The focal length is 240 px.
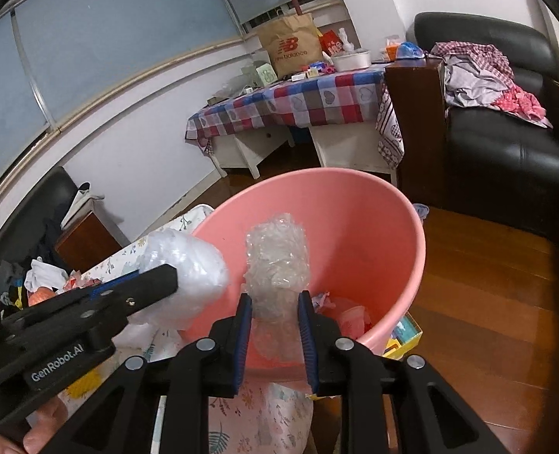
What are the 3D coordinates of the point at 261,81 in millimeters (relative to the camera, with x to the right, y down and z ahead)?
(-101, -840, 1193)

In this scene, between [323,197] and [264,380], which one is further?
[323,197]

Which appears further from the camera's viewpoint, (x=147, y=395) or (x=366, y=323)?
(x=366, y=323)

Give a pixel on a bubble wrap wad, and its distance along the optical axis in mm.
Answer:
(277, 262), 133 mm

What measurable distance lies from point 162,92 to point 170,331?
5.222 feet

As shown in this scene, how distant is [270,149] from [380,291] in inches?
55.69

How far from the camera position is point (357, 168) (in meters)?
1.048

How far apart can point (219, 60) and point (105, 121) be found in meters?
0.956

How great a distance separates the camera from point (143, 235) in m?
1.415

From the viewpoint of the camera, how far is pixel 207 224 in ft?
0.846

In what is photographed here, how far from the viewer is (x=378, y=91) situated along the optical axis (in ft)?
2.191

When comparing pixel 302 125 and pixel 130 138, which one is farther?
pixel 130 138

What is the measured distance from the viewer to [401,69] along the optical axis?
537 millimetres

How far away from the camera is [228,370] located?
6.7 cm

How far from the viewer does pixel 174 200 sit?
1.542 m

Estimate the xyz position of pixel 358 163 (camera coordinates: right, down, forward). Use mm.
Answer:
(355, -289, 1019)

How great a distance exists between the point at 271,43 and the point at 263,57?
10.6 cm

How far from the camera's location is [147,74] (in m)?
1.089
